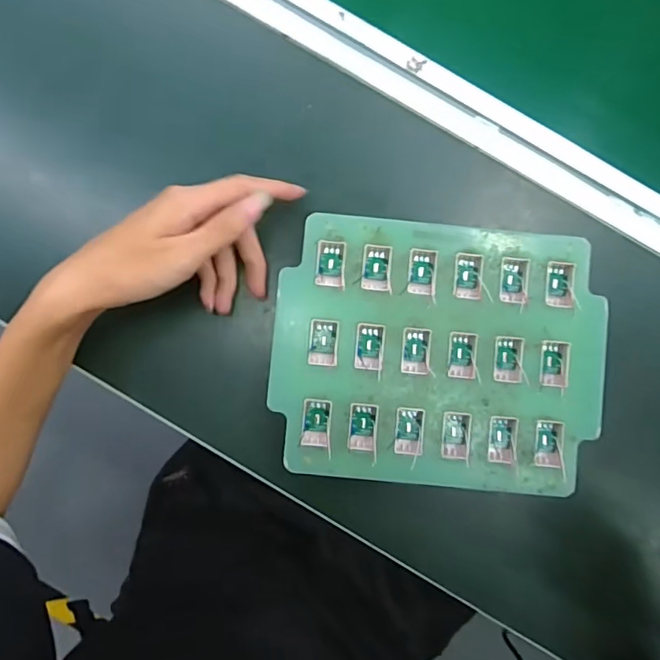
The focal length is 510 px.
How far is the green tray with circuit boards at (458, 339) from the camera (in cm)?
35.2
